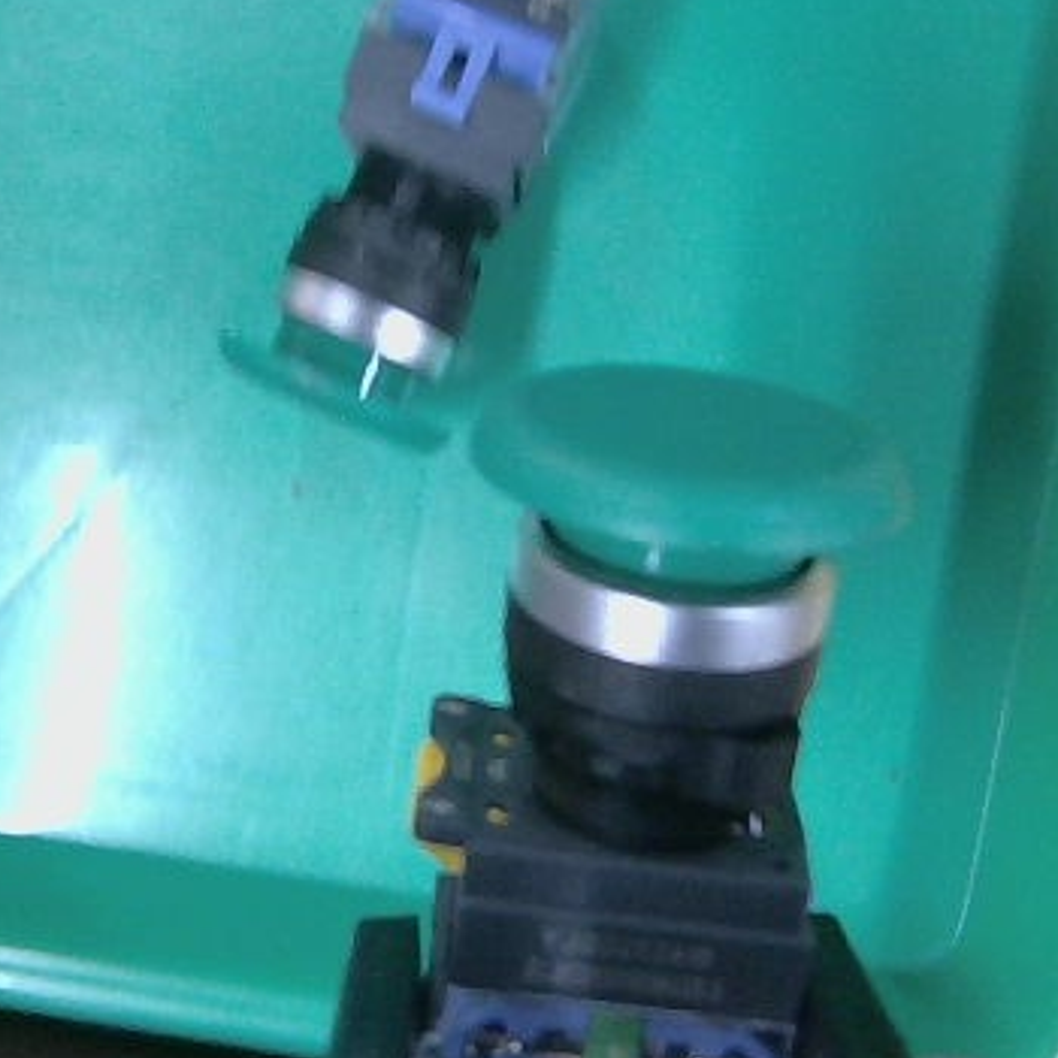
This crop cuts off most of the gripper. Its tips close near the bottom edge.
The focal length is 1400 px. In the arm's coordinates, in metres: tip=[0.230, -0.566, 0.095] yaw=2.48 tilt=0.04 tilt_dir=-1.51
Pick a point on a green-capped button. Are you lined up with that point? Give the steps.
Green-capped button: pixel (681, 476)
Going straight down, the gripper lands at: (596, 1008)
Error right in the image ≈ 0.008 m
Error up in the image ≈ 0.062 m
Image right, in the arm's axes = (cos(yaw), sin(yaw)) = (cos(2.48), sin(2.48)) = (-0.789, 0.614)
Image up, in the arm's axes = (-sin(yaw), cos(yaw)) = (-0.614, -0.789)
Move = error right * image right + error up * image up = 0.008 * (-0.789, 0.614) + 0.062 * (-0.614, -0.789) = (-0.044, -0.044) m
Goal = tip + move = (0.230, -0.566) + (-0.044, -0.044) = (0.186, -0.610) m
Length of the move = sqrt((-0.044)^2 + (-0.044)^2) = 0.062 m
Lined up (within 0.02 m)? 0.062 >= 0.02, so no
